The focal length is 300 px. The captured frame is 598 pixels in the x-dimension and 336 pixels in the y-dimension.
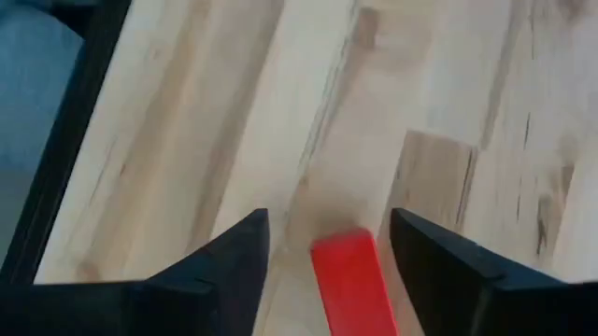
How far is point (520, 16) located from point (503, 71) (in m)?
0.03

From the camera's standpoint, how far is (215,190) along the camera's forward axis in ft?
0.56

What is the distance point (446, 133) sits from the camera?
16.4 cm

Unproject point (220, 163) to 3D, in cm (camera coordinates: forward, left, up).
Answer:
(17.3, 4.8, 0.3)

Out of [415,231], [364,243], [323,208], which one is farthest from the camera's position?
[323,208]

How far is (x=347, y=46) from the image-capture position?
173 mm

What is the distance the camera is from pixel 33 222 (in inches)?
7.03

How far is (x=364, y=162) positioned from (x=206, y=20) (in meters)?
0.13

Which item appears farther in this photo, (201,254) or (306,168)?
(306,168)

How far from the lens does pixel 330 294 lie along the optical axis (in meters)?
0.12

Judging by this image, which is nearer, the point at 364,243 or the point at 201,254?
the point at 201,254

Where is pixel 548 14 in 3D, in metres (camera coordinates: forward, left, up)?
(0.165, -0.133, 0.085)

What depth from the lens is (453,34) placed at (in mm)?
169

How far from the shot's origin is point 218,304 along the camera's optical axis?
6.2 cm

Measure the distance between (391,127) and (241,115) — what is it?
0.08 meters

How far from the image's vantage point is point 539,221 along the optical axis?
0.16 metres

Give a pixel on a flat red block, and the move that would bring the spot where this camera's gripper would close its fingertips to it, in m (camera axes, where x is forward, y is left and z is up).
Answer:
[350,279], offset (0.015, -0.008, -0.026)

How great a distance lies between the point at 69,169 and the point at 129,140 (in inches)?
1.62
